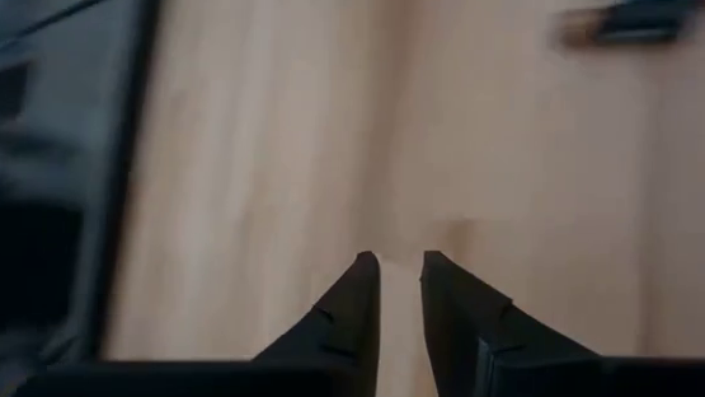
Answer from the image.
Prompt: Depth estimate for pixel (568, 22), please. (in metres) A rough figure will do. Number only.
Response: 0.19

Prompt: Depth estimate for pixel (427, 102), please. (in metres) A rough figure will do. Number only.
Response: 0.23

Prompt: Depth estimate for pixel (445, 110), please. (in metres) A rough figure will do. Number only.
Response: 0.22

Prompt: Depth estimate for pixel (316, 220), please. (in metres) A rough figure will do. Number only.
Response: 0.26

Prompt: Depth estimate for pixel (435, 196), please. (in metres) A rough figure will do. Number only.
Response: 0.22

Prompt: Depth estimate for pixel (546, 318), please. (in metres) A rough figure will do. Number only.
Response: 0.18

